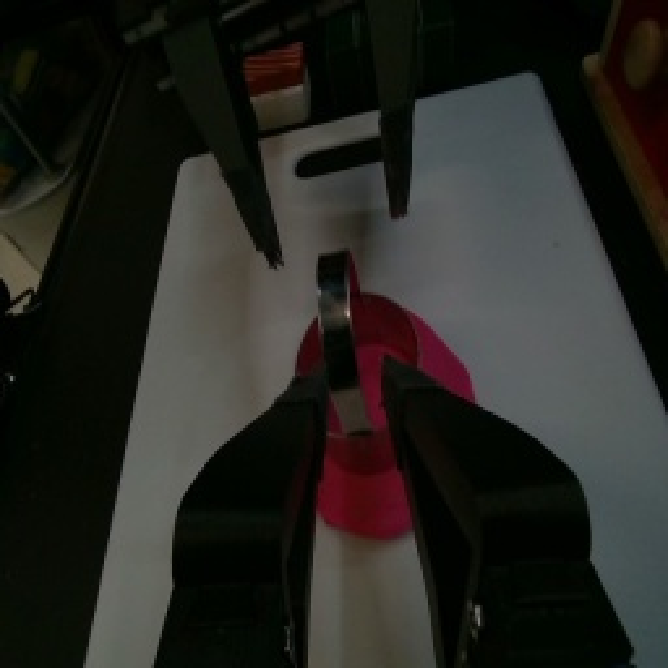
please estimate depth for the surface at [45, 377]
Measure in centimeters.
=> Approximately 25.8 cm.
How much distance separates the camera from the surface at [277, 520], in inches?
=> Somewhere near 2.8 in.
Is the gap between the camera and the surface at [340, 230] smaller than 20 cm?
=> No.
